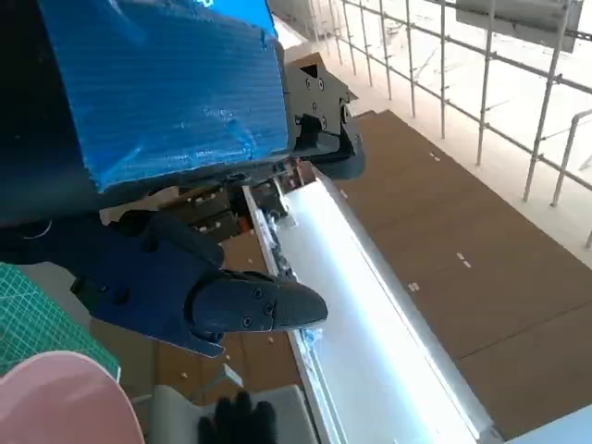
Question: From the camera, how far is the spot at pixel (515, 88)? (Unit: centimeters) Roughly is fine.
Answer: Depth: 264 cm.

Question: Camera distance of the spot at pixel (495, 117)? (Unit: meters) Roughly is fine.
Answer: Roughly 2.90 m from the viewpoint.

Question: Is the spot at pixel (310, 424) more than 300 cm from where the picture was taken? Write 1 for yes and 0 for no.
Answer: 0

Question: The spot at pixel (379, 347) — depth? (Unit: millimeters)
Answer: The spot at pixel (379, 347) sits about 2213 mm away.

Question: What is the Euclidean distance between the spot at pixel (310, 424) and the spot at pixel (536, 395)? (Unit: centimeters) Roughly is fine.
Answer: It comes to 89 cm.

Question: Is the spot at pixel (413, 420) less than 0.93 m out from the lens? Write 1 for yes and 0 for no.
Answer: 0

